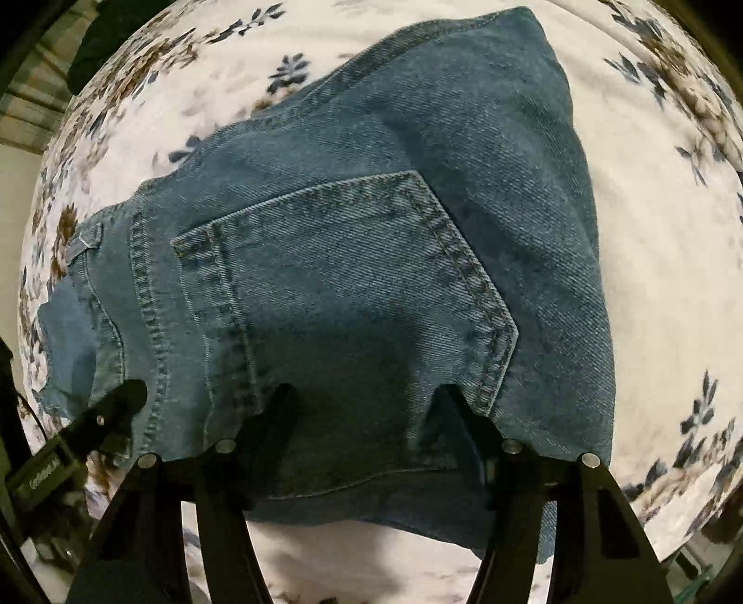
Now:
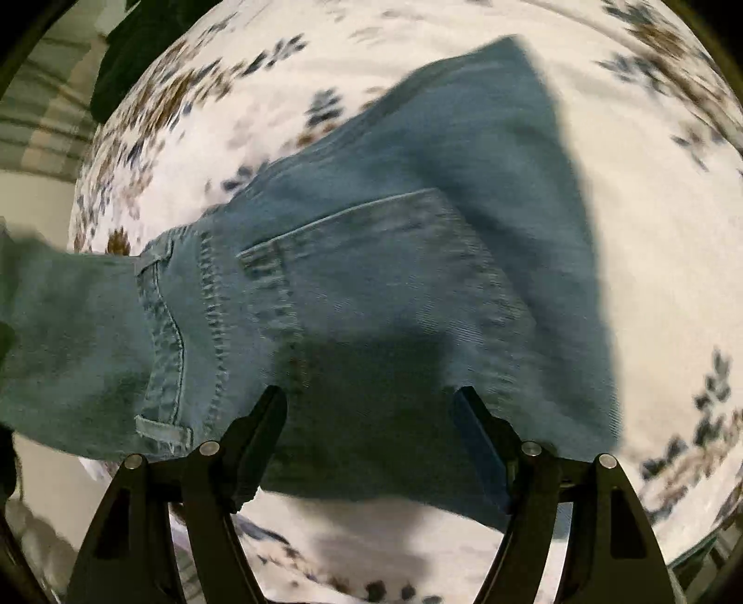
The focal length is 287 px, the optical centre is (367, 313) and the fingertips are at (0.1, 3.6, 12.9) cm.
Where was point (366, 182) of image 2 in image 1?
[330, 157]
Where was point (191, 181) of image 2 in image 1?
[141, 153]
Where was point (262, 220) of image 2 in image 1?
[199, 199]
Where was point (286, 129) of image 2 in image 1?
[243, 95]
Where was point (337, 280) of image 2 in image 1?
[291, 273]
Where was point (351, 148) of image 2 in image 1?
[314, 116]
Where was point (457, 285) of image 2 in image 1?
[433, 283]
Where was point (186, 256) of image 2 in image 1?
[117, 242]
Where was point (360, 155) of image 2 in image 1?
[324, 124]
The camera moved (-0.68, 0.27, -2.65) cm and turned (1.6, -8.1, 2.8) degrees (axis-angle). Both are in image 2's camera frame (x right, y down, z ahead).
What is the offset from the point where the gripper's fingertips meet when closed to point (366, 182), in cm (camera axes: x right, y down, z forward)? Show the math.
Match in image 1: (330, 157)
Lens distortion: too large to triangulate
Estimated depth ≈ 13.8 cm
Right of the camera ≈ -0.1 cm
Down from the camera ≈ -6.8 cm
Offset = (right, down, depth) - fingertips = (-0.1, -6.8, 13.8) - (0.1, 3.6, 12.9) = (-0.2, -10.4, 0.9) cm
Between the fingers? no
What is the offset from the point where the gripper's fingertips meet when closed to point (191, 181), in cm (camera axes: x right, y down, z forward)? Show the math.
Match in image 1: (141, 153)
Lens distortion: too large to triangulate
Estimated depth ≈ 20.3 cm
Right of the camera ≈ -16.0 cm
Down from the camera ≈ -11.9 cm
Offset = (right, down, depth) - fingertips = (-16.0, -11.9, 20.3) - (0.1, 3.6, 12.9) = (-16.1, -15.5, 7.4) cm
Between the fingers? no
